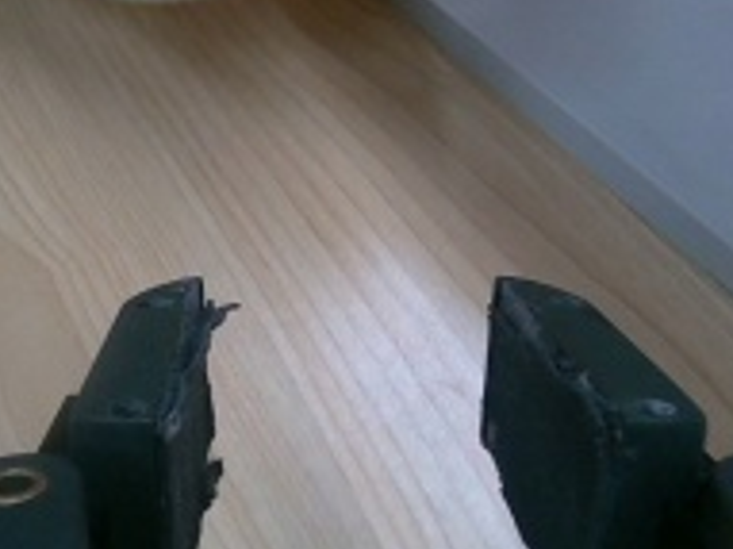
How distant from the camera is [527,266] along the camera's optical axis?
0.672 ft

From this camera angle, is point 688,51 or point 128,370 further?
point 688,51

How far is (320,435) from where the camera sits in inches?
7.24

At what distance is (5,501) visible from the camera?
6.5cm

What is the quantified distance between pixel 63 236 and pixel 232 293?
5.2cm

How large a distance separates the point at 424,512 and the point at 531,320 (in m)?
0.092

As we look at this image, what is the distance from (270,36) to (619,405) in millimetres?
202

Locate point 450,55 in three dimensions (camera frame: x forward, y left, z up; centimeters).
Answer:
(24.3, -2.3, 6.2)

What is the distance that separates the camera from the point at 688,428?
0.074 meters

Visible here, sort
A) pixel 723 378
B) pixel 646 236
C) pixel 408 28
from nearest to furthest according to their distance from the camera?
pixel 723 378 < pixel 646 236 < pixel 408 28

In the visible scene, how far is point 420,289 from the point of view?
0.203 metres

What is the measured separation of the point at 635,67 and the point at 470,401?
0.101 metres

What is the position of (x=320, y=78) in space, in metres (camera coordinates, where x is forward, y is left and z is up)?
(0.242, 0.014, 0.056)

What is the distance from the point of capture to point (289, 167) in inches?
8.87

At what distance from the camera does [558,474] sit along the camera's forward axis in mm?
85

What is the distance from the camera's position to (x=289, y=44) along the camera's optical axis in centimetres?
25.0

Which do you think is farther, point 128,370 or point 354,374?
point 354,374

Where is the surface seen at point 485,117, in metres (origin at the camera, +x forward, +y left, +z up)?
(0.230, -0.031, 0.042)

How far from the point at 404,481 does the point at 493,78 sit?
11.5cm

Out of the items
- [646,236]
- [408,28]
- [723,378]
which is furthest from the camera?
[408,28]

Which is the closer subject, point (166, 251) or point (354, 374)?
point (354, 374)

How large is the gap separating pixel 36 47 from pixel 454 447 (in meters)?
0.182

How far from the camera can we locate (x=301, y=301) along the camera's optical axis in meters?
0.203
